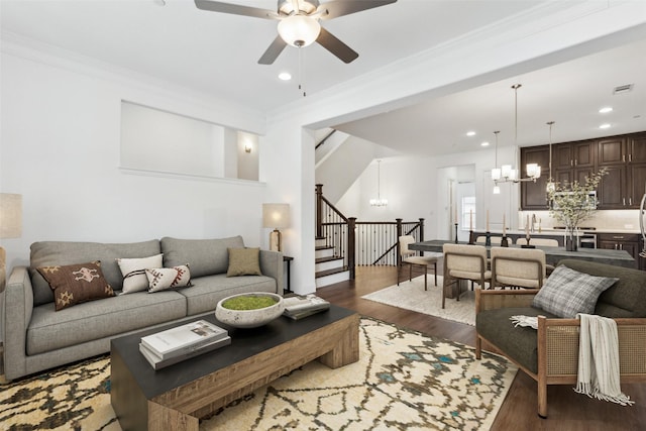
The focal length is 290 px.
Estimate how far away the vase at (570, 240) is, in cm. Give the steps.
Endpoints: (571, 226), (571, 251)
True size: about 31.1 cm
Size in pixels = 251 - 226 = 25 px
Depth = focal length * true size / size in pixels = 290 * 31.1 / 25 = 360.8 cm
